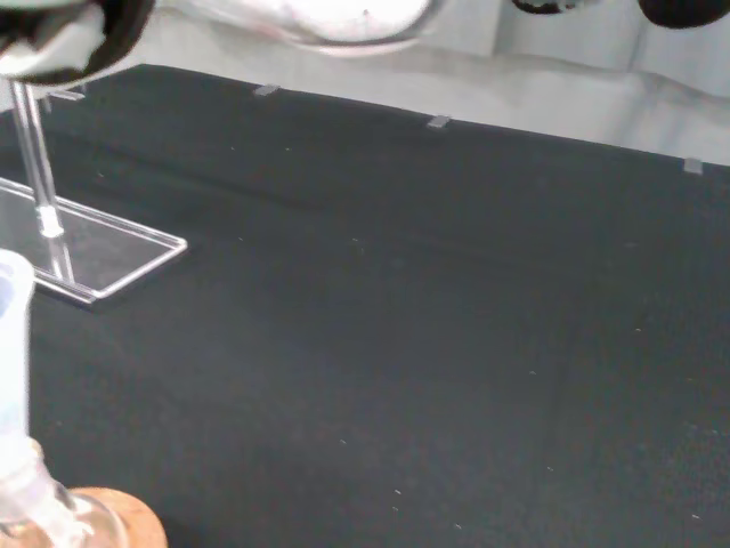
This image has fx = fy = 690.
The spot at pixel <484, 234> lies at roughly 24.4 in from the camera.
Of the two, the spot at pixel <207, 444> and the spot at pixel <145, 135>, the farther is the spot at pixel <145, 135>.
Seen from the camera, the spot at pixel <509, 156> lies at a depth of 30.5 in.
